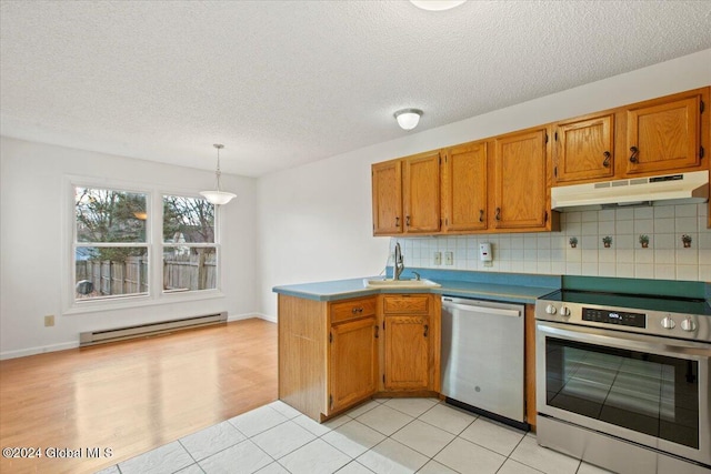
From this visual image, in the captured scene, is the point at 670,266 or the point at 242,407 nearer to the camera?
the point at 670,266

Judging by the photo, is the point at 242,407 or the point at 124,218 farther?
the point at 124,218

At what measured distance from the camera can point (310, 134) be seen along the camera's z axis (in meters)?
3.73

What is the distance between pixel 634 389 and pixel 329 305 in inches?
71.8

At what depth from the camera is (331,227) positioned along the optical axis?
181 inches

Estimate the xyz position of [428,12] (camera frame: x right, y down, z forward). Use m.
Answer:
(0.38, -1.18, 1.79)

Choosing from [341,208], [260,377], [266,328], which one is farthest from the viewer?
[266,328]

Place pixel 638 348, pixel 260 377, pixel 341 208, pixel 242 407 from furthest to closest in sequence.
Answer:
1. pixel 341 208
2. pixel 260 377
3. pixel 242 407
4. pixel 638 348

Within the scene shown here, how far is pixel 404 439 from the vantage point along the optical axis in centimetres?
223

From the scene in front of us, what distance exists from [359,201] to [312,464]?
2879 mm

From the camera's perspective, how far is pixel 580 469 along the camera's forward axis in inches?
76.0

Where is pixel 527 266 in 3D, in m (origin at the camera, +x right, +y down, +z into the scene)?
(1.45, 0.25, 2.85)

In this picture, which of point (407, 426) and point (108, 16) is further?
point (407, 426)

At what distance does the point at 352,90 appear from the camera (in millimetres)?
2684

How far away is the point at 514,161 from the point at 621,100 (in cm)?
82

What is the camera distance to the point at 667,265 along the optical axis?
7.36 feet

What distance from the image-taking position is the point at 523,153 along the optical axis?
2.57 m

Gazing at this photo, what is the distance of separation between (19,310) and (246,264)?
2878mm

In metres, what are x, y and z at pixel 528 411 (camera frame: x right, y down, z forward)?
(1.15, 1.16, 2.26)

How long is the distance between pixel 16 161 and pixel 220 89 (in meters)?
3.13

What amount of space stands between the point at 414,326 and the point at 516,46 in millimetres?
2074

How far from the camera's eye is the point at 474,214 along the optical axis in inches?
111

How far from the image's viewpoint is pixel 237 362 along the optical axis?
12.2ft
